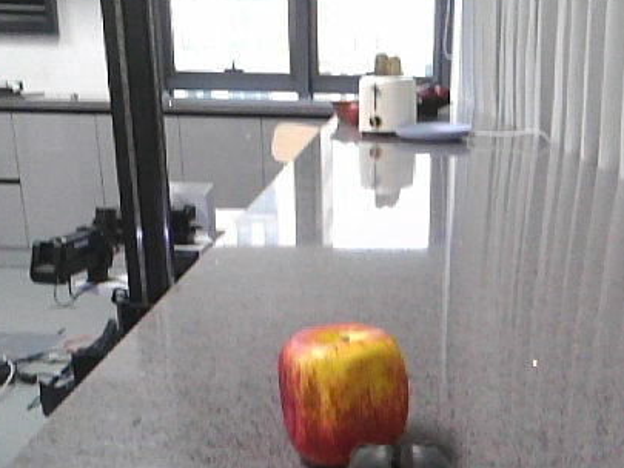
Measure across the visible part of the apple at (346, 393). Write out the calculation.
Real span ≈ 6.5 cm
Edges: (282, 404), (409, 383)
Span in the image = √((409 − 282)² + (404 − 383)²) = 129 px
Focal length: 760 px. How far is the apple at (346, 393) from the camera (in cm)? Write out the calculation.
Depth = focal length × real span ÷ span in the image = 760 × 6.5 ÷ 129 = 38.3 cm
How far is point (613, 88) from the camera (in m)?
1.401
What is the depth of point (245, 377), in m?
0.478
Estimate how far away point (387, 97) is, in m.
2.305
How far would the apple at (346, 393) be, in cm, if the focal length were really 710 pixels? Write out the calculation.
Depth = focal length × real span ÷ span in the image = 710 × 6.5 ÷ 129 = 35.8 cm
